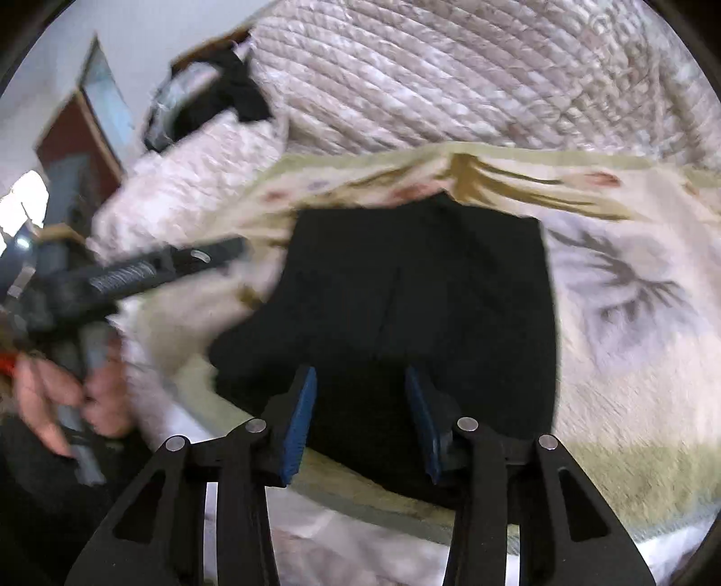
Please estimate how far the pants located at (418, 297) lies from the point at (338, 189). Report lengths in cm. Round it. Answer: 27 cm
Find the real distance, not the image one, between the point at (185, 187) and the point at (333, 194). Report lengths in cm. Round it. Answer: 27 cm
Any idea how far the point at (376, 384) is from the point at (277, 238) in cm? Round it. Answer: 25 cm
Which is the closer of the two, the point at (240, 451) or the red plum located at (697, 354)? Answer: Not found
